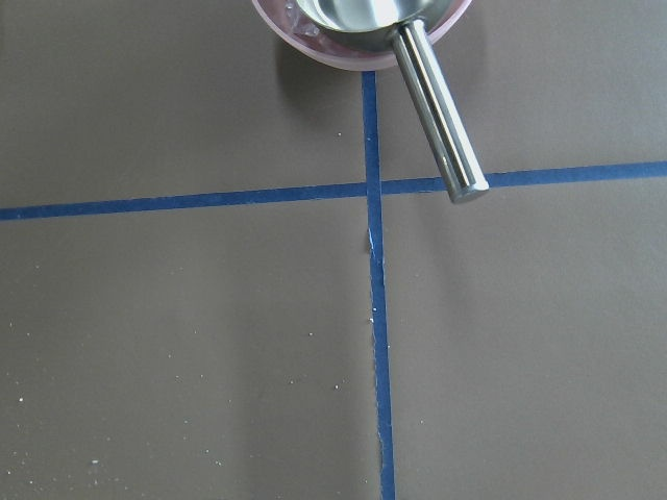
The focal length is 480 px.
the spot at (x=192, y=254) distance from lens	36.9 centimeters
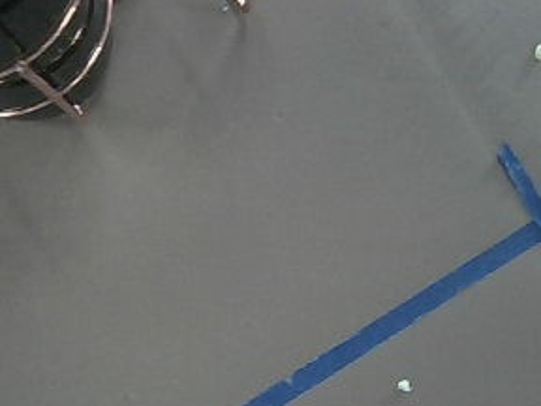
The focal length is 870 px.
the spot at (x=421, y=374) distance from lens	38.6 centimeters
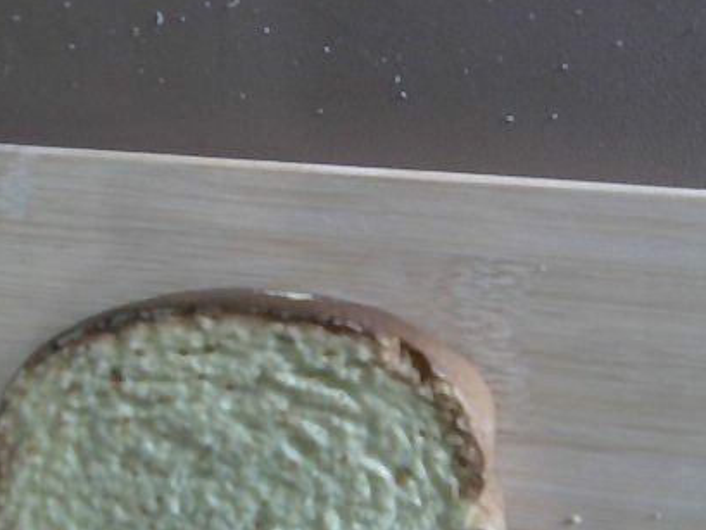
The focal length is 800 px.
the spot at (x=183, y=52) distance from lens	19.4 centimeters
